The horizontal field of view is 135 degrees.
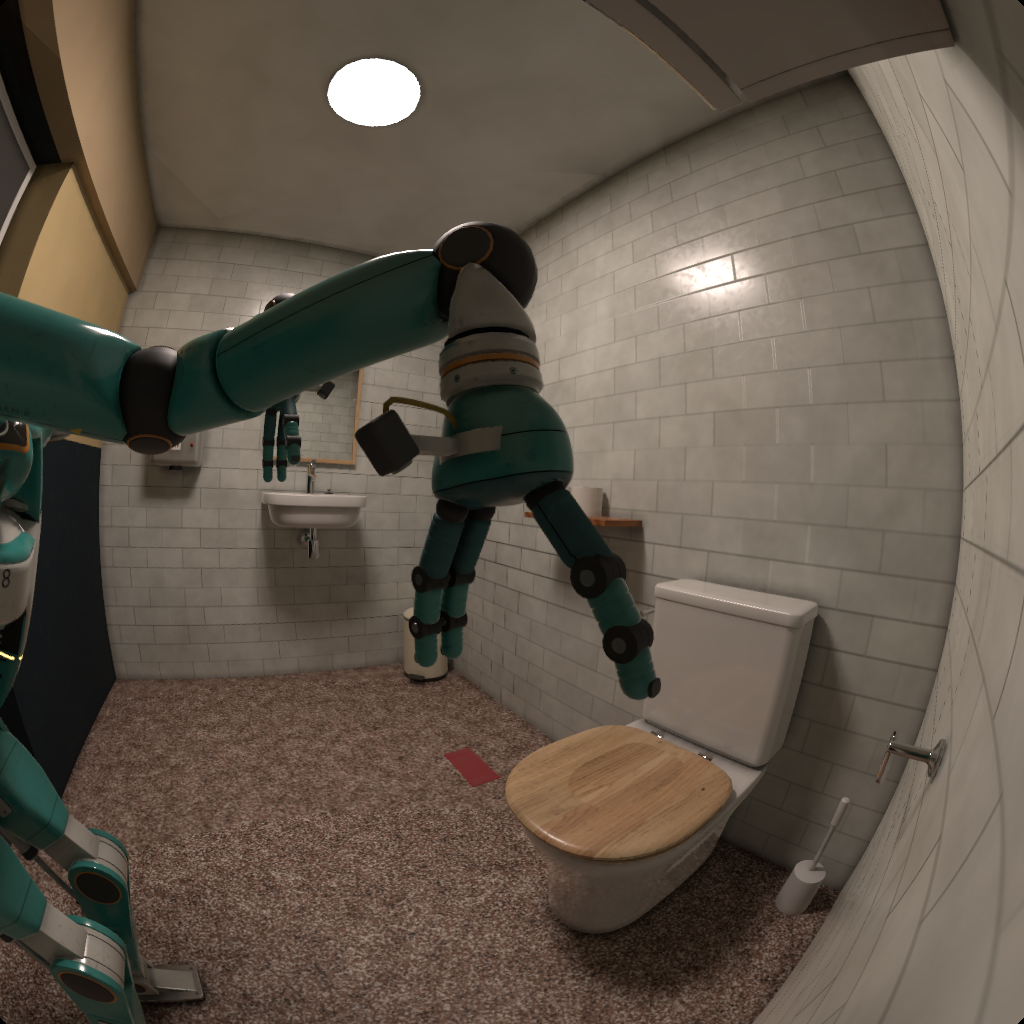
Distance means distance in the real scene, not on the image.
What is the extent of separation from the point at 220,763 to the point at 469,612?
57.11 inches

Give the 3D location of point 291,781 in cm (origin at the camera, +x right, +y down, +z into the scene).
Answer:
(-77.2, 94.4, 117.8)

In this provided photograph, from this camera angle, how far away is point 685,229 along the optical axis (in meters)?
1.16

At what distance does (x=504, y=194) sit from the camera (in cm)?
160.2

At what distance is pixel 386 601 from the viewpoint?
236.7 cm

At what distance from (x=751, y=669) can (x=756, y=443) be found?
58.2 cm

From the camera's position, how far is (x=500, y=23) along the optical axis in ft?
2.19

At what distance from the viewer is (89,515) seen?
4.288 feet

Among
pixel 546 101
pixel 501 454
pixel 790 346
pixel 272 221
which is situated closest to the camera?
pixel 501 454

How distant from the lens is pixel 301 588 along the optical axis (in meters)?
2.08

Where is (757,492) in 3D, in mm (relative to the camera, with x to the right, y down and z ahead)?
(651, -52, 1024)

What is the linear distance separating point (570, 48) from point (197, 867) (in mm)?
2571

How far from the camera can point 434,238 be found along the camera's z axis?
6.542 feet

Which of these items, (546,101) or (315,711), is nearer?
(546,101)

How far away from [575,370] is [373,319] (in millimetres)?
1489

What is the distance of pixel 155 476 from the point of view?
5.277 ft

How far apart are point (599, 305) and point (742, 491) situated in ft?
2.96

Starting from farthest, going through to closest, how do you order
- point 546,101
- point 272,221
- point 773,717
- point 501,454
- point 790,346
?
point 272,221 > point 546,101 > point 790,346 > point 773,717 > point 501,454

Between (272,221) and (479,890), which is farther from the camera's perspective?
(272,221)

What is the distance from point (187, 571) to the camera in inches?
67.98

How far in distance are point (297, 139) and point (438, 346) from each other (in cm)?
147.7

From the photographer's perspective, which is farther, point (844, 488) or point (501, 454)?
point (844, 488)

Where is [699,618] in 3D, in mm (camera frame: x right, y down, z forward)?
(456, 259, 967)
